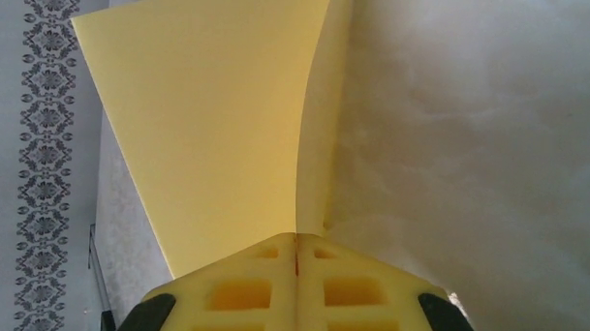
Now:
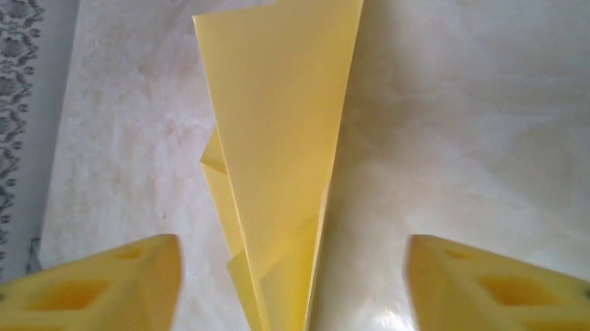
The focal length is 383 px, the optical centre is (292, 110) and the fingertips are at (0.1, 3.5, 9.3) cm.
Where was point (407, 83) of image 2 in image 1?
[439, 91]
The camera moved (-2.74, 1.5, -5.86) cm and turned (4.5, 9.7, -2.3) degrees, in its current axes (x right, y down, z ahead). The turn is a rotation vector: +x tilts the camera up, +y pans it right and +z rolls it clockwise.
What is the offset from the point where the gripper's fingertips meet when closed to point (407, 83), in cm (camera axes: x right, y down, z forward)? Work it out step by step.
Same point in image 1: (439, 91)
Lens distortion: small
With the camera's turn undone = (439, 91) rotated by (-4.5, -9.7, 2.3) degrees = (368, 126)
Disparity in y = 126 - 83 = 43 px
Pixels from centre = 126 - 110 = 16 px
Depth = (focal length * move down - pixels from centre * move ahead) / disparity = (383 * 1.5 - 16 * (-5.86)) / 43 = (574.5 - (-93.76)) / 43 = 668.26 / 43 = 15.5 cm
Right of the camera = (x - centre x) * depth / focal length = (407 - 292) * 15.5 / 383 = 4.7 cm
Down from the camera = (y - centre y) * depth / focal length = (83 - 110) * 15.5 / 383 = -1.1 cm
Offset = (right, down, depth) - fingertips = (4.7, -1.1, 15.5) - (0.1, 3.5, 9.3) = (4.6, -4.6, 6.2) cm
Between the fingers? no
